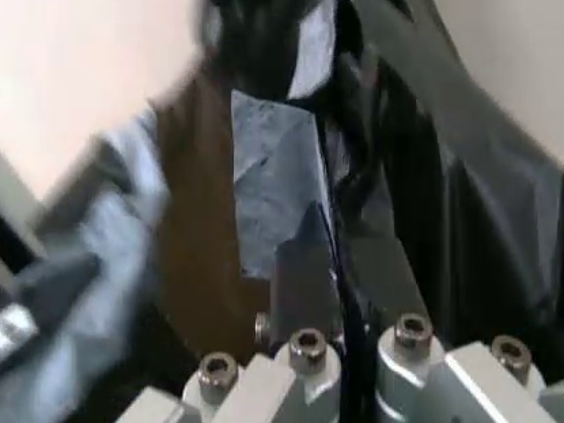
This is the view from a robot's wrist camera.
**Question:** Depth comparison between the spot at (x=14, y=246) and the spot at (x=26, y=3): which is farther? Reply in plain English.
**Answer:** When the spot at (x=14, y=246) and the spot at (x=26, y=3) are compared by camera distance, the farther is the spot at (x=14, y=246).

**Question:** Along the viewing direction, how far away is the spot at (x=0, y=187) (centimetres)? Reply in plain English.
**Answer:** Along the camera's viewing axis, the spot at (x=0, y=187) is 104.8 centimeters out.

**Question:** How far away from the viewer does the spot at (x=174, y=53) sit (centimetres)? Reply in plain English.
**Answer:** The depth of the spot at (x=174, y=53) is 52.2 centimeters.

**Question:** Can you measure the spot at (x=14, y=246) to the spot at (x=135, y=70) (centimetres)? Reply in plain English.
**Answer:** The distance separating the spot at (x=14, y=246) and the spot at (x=135, y=70) is roughly 86.7 centimeters.

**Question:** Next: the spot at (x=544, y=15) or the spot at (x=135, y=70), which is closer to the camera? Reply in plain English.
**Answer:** Depth-wise, of the spot at (x=544, y=15) and the spot at (x=135, y=70), the nearer is the spot at (x=544, y=15).

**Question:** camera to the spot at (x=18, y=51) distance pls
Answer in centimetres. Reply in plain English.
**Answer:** Looking through the camera, the spot at (x=18, y=51) is about 59.1 centimeters away.

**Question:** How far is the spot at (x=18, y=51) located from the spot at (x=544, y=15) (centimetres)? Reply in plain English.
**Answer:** The actual distance between the spot at (x=18, y=51) and the spot at (x=544, y=15) is close to 62.1 centimeters.

